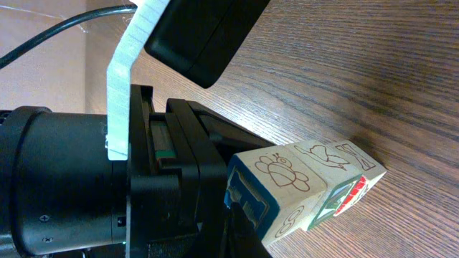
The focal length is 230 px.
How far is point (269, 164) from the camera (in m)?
0.10
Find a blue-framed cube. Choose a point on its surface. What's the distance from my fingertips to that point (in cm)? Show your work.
Where the fingertips would meet: at (226, 213), depth ~ 9.5 cm
Blue-framed cube: at (272, 193), depth ~ 8.1 cm
Forward = object depth - fingertip depth = 8.1 - 9.5 = -1.4 cm
Right of the fingertips ~ 1.6 cm
Down from the fingertips ~ -1.2 cm
Total distance = sqrt(forward**2 + right**2 + down**2) = sqrt((-1.4)**2 + 1.6**2 + (-1.2)**2) = 2.4 cm
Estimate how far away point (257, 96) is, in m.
0.20
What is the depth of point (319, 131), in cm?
16.3
